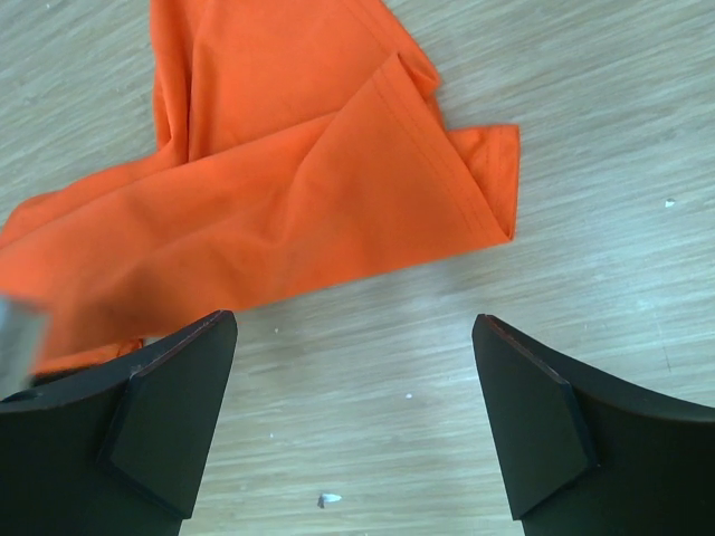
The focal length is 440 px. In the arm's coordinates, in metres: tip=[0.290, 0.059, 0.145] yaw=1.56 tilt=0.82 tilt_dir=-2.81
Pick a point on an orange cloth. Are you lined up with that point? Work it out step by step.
Orange cloth: at (306, 170)
Where the gripper would land if lowered vertically: (424, 274)
Gap right in the picture ≈ -0.069 m
Gap up in the picture ≈ 0.062 m
Picture right, in the arm's axes = (cos(yaw), sin(yaw)) = (cos(1.56), sin(1.56)) = (0.011, 1.000)
Picture up, in the arm's axes = (-sin(yaw), cos(yaw)) = (-1.000, 0.011)
Move = gap right * picture right + gap up * picture up = -0.069 * (0.011, 1.000) + 0.062 * (-1.000, 0.011) = (-0.063, -0.068) m
Goal = tip + move = (0.290, 0.059) + (-0.063, -0.068) = (0.227, -0.009) m
Distance to move = sqrt((-0.063)^2 + (-0.068)^2) = 0.093 m
Lined up (within 0.02 m)? 0.093 >= 0.02, so no
